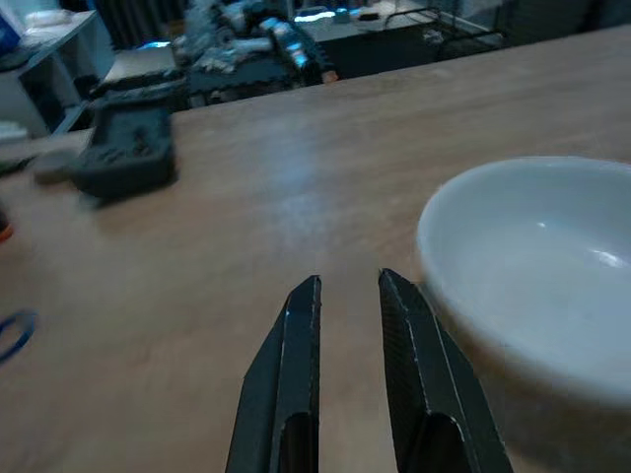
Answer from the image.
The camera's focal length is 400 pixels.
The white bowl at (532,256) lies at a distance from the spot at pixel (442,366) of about 190 mm.
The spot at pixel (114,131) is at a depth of 420 mm.
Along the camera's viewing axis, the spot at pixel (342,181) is 339 mm out.
